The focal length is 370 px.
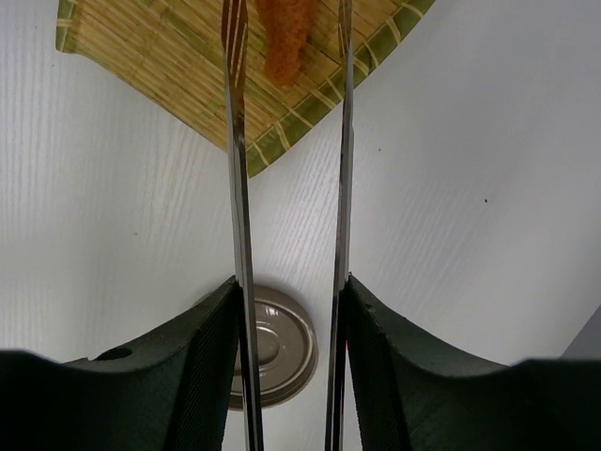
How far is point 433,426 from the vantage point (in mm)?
56

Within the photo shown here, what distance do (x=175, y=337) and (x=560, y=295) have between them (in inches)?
13.48

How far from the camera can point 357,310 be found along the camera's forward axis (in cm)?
10.7

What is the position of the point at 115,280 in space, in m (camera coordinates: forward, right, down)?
(0.280, -0.142, 0.040)

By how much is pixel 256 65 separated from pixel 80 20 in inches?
3.65

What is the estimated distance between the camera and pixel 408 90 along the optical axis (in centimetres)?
23.9

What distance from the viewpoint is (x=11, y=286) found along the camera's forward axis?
27.7 cm

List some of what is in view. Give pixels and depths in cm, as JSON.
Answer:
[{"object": "yellow tray", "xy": [160, 56], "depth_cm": 20.3}]

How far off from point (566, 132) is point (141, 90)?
282 millimetres

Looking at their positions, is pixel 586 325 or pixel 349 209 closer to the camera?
pixel 349 209

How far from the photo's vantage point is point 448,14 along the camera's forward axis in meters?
0.222

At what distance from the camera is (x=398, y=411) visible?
2.51 inches

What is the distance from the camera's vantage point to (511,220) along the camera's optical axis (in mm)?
281

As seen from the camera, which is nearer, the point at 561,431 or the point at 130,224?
the point at 561,431

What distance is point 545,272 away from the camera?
0.992 feet

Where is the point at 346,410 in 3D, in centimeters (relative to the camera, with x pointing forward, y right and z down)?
(35.2, 4.4, 17.5)

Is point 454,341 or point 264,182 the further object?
point 454,341

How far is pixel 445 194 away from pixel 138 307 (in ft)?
0.827
